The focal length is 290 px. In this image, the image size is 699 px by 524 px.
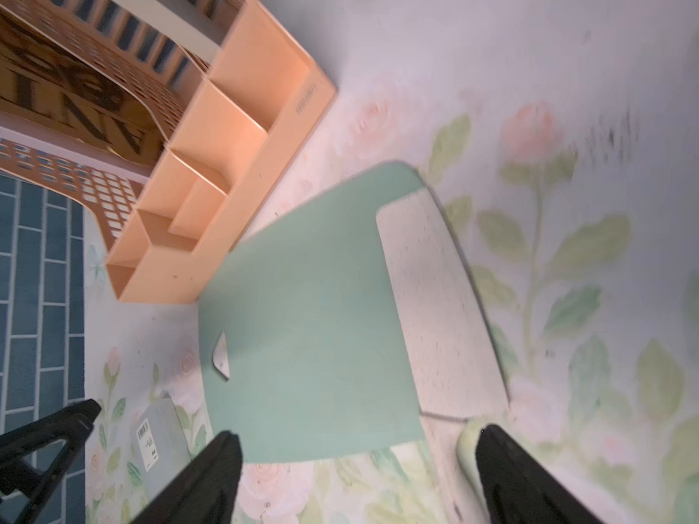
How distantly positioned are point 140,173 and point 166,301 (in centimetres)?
15.6

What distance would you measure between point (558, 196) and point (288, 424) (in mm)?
314

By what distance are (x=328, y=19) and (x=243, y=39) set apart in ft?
0.379

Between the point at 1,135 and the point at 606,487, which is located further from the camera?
the point at 1,135

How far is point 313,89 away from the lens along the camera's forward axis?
323 millimetres

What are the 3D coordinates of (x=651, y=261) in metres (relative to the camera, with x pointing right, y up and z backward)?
(0.198, 0.000, -0.194)

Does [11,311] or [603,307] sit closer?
[603,307]

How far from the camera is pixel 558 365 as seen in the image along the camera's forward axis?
20.9cm

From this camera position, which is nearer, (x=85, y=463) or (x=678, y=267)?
(x=678, y=267)

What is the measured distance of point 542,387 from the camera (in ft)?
0.692

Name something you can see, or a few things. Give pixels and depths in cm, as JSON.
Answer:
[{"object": "handle", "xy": [444, 459], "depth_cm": 23.3}]

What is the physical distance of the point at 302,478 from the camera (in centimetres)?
29.2

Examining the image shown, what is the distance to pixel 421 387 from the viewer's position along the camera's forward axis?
249mm

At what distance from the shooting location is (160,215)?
0.371m

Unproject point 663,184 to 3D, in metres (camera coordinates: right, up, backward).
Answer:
(0.208, 0.048, -0.197)

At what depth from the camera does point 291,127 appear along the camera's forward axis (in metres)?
0.337

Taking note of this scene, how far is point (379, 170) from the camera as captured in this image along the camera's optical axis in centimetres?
29.9

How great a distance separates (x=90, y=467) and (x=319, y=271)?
55.2cm
